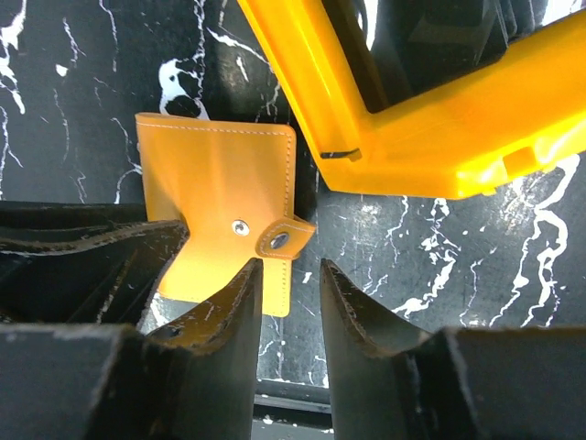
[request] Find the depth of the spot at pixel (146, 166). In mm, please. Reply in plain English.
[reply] The image puts the spot at pixel (146, 166) at a depth of 174 mm.
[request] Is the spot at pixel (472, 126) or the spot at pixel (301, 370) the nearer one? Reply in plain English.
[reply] Measured from the camera, the closer of the spot at pixel (472, 126) and the spot at pixel (301, 370) is the spot at pixel (472, 126).
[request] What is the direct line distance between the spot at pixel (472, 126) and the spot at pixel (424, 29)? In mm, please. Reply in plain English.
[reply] Between the spot at pixel (472, 126) and the spot at pixel (424, 29), the distance is 63 mm.
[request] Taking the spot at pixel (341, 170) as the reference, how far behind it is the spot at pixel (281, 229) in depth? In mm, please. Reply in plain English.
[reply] The spot at pixel (281, 229) is more remote from the camera than the spot at pixel (341, 170) by 36 mm.
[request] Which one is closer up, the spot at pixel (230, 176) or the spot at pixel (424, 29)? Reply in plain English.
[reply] The spot at pixel (230, 176) and the spot at pixel (424, 29) differ in depth, and the closer of them is the spot at pixel (424, 29).
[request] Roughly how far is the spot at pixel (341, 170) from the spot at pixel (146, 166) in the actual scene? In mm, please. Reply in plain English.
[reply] The segment joining the spot at pixel (341, 170) and the spot at pixel (146, 166) has a length of 99 mm.
